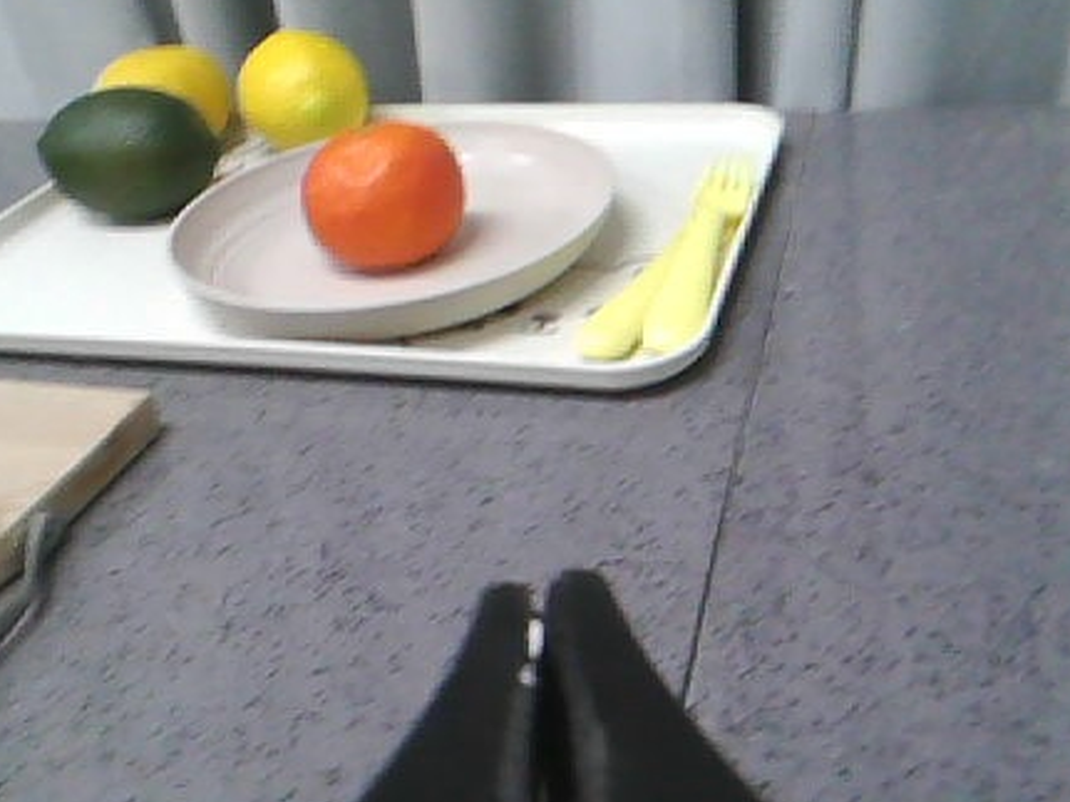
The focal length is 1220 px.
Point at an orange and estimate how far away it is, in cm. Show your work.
Position in the image: (381, 189)
Edges: (305, 216), (462, 177)
Size in pixels = sqrt((462 - 305)^2 + (216 - 177)^2) = 162 px
Actual size ≈ 6.8 cm
Depth = focal length * actual size / size in pixels = 1220 * 6.8 / 162 = 51.2 cm
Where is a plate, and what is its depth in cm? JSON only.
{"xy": [539, 189], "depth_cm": 60.2}
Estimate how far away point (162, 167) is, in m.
0.599
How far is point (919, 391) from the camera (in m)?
0.424
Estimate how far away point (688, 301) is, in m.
0.470
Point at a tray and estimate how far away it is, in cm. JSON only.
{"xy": [50, 279], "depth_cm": 57.8}
